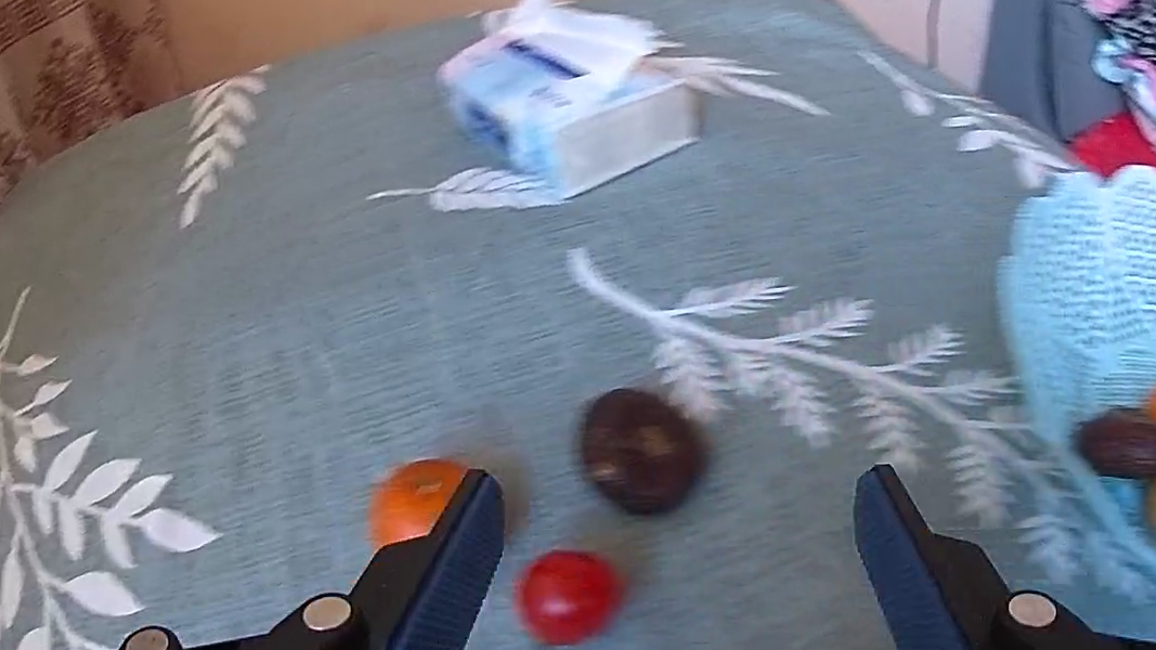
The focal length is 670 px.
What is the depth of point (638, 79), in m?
0.328
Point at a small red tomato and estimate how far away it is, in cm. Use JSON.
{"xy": [570, 595], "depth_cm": 16.3}
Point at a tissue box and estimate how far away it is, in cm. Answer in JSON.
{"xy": [568, 113], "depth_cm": 30.5}
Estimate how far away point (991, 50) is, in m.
1.411
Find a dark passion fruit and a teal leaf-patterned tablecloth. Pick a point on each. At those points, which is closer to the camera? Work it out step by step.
Dark passion fruit: pixel (644, 451), depth: about 19.8 cm
Teal leaf-patterned tablecloth: pixel (254, 297), depth: about 27.4 cm
Compare the depths: 19.8 < 27.4
Answer: dark passion fruit
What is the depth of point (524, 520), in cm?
20.3
